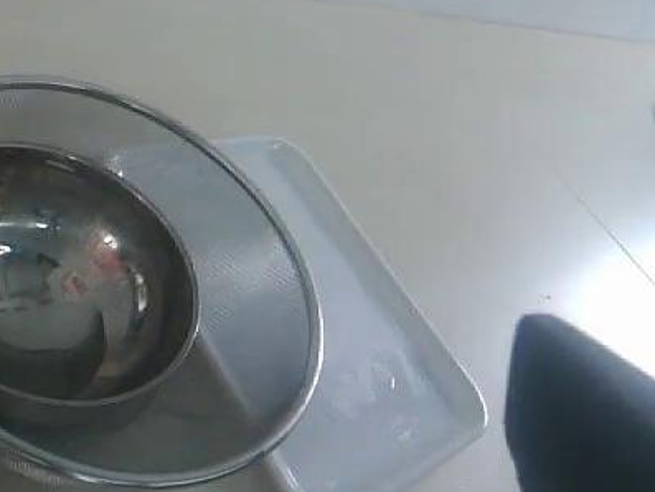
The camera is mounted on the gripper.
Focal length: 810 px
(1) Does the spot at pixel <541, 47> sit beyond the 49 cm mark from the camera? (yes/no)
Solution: Yes.
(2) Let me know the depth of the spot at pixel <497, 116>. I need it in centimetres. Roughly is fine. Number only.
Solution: 93
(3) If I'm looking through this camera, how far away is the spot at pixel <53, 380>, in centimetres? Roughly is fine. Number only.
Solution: 35
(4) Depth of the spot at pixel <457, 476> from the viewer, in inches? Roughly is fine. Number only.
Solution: 20
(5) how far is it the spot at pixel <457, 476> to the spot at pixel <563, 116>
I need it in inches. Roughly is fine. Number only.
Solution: 26
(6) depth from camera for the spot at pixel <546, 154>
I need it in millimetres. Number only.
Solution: 935
